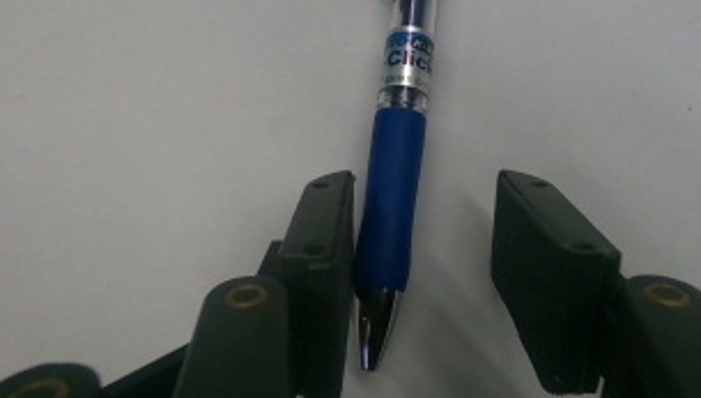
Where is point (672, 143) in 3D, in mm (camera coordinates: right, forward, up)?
(74, 110, 13)

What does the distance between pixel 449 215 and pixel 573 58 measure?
0.165ft

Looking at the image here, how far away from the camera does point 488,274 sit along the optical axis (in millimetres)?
105

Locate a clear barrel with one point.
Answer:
(412,8)

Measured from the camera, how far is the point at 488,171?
111 mm

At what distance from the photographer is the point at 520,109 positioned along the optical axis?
115mm

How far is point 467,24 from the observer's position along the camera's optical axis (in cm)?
12.2

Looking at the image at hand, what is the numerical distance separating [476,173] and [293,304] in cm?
5.8

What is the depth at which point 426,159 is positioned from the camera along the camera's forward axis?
0.112 metres

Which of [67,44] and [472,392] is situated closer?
[472,392]

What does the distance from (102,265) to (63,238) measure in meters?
0.012

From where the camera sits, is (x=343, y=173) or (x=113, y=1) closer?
(x=343, y=173)

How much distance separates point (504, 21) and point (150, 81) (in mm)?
88

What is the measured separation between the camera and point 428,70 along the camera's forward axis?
11.2 centimetres

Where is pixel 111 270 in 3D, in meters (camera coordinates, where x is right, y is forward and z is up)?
(-0.051, 0.109, -0.015)

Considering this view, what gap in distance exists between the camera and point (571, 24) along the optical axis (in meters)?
0.120

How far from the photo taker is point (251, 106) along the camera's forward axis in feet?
0.388
